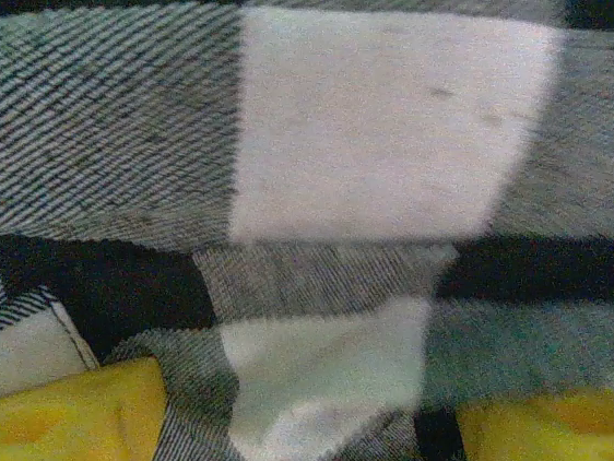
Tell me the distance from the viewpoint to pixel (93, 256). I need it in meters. around 0.074 meters
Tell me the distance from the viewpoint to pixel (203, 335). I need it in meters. around 0.080 meters
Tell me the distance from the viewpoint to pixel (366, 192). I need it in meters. around 0.069 meters
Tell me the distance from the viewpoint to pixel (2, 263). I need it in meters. around 0.072 meters
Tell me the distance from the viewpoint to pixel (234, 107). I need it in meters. around 0.062 meters
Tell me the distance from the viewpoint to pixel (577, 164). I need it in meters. around 0.068 meters
